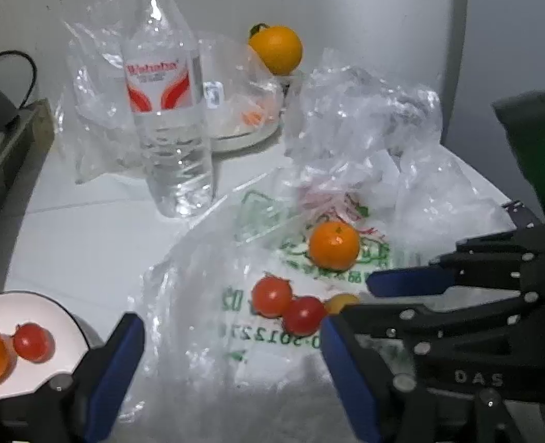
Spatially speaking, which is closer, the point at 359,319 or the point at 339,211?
the point at 359,319

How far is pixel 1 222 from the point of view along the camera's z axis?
28.5 cm

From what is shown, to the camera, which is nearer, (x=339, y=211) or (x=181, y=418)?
(x=181, y=418)

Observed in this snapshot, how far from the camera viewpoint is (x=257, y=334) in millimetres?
205

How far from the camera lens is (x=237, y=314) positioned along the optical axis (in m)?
0.217

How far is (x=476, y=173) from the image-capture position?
0.397 m

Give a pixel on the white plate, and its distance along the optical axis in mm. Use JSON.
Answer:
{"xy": [67, 319], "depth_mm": 167}

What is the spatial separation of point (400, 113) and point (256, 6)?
1.389 ft

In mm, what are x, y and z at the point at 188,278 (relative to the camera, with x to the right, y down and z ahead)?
(-53, 36, 193)

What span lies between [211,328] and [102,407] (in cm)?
13.7

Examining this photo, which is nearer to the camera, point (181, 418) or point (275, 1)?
point (181, 418)

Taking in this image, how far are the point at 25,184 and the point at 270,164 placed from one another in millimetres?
350

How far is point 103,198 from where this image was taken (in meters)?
0.323

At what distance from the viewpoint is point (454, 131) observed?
576mm

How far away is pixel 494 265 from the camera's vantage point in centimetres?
14.6

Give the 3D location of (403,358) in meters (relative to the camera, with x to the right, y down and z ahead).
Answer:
(0.093, 0.092, 0.190)

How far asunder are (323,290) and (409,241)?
3.95 inches

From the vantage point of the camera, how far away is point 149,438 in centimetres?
13.8
